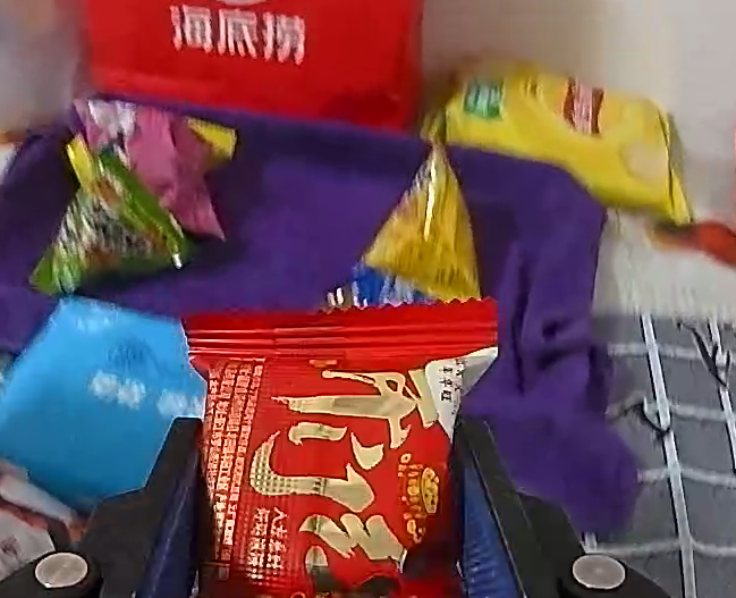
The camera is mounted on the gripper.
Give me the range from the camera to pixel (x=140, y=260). The depth is 13.9 inches.
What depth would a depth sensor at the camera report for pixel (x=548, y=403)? 11.2 inches.
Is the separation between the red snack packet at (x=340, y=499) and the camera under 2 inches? No
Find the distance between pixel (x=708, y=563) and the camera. Roughly 10.4 inches.
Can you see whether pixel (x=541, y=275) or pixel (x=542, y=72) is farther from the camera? The farther one is pixel (x=542, y=72).
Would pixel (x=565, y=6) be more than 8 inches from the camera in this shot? Yes
